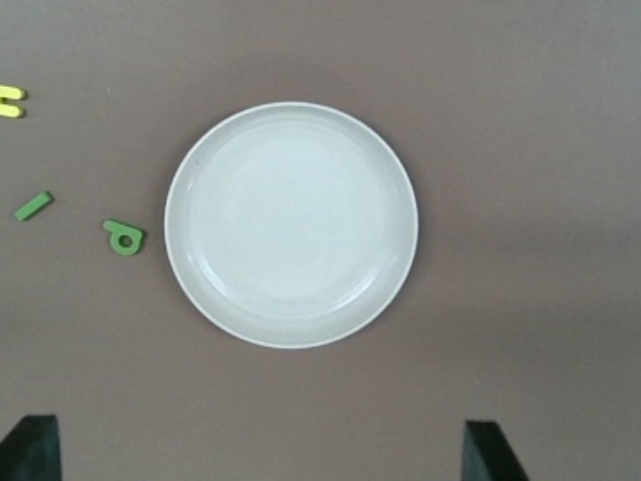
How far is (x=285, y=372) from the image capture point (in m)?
0.59

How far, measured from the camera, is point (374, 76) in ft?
1.76

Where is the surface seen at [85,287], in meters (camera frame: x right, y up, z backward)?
(-0.195, -0.038, -0.571)

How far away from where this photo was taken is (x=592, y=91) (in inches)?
21.38

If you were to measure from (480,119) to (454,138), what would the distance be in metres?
0.03

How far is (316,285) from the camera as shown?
1.872ft

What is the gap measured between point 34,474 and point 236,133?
0.41 meters

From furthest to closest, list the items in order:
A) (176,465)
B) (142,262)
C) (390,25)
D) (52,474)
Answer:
1. (176,465)
2. (142,262)
3. (390,25)
4. (52,474)

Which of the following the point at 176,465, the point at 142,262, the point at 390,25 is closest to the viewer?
the point at 390,25

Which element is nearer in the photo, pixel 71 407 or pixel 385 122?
pixel 385 122

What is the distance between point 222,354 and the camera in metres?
0.59

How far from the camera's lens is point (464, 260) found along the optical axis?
1.881ft

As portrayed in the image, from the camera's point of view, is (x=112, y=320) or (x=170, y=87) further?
(x=112, y=320)

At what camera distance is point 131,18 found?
521mm

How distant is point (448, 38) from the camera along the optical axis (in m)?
0.53

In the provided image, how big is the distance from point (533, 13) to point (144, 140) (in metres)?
0.33

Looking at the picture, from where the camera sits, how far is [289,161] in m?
0.55

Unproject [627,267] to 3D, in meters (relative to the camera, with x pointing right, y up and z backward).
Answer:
(0.258, -0.022, -0.578)

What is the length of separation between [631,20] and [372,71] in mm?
209

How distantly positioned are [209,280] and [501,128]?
0.874 ft

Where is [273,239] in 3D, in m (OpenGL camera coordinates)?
(-0.038, 0.001, -0.561)

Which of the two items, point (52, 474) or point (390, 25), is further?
point (390, 25)

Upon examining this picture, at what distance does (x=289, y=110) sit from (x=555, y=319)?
0.28 metres
